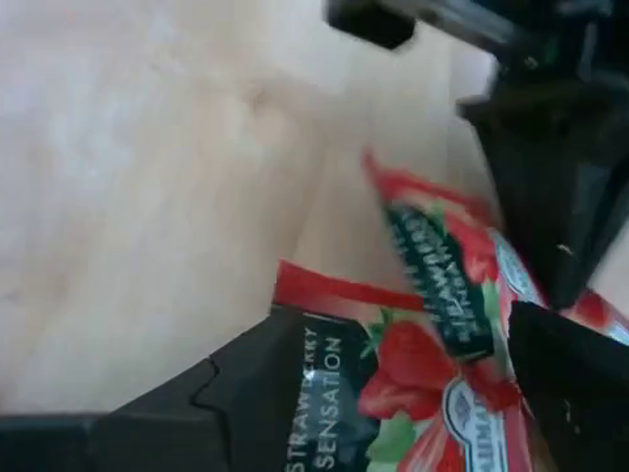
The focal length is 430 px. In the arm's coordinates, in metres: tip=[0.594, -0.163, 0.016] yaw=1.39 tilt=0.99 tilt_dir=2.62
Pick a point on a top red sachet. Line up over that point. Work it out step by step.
Top red sachet: at (444, 278)
Spot straight below the gripper: (403, 314)
Offset right in the image ≈ 0.011 m
Offset up in the image ≈ 0.011 m
Image right, in the arm's axes = (cos(yaw), sin(yaw)) = (cos(1.39), sin(1.39)) = (0.180, 0.984)
Image up, in the arm's axes = (-sin(yaw), cos(yaw)) = (-0.984, 0.180)
Move = offset right * image right + offset up * image up = 0.011 * (0.180, 0.984) + 0.011 * (-0.984, 0.180) = (-0.009, 0.013) m
Target = tip + move = (0.594, -0.163) + (-0.009, 0.013) = (0.585, -0.150) m
Length of the move = sqrt((-0.009)^2 + 0.013^2) = 0.016 m
Already lined up (within 0.02 m)? 0.016 < 0.02, so yes
